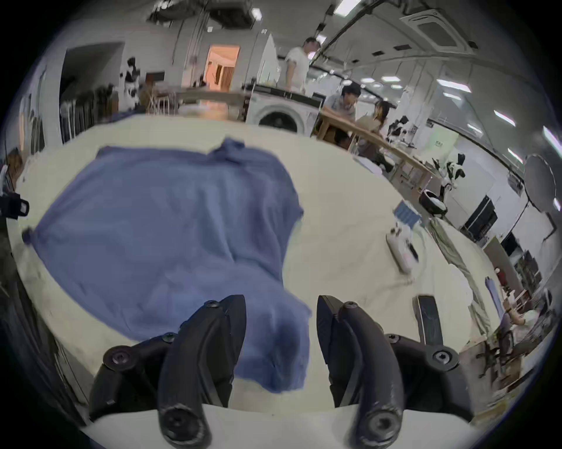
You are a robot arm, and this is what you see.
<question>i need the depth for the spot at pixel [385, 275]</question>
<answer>Maybe 276 millimeters.</answer>
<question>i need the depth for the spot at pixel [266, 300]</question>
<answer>Maybe 182 millimeters.</answer>
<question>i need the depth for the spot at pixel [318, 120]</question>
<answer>Maybe 1279 millimeters.</answer>
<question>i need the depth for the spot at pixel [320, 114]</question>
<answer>Maybe 1196 millimeters.</answer>
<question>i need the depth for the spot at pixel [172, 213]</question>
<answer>Maybe 246 millimeters.</answer>
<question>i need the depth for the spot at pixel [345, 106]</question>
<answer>Maybe 1725 millimeters.</answer>
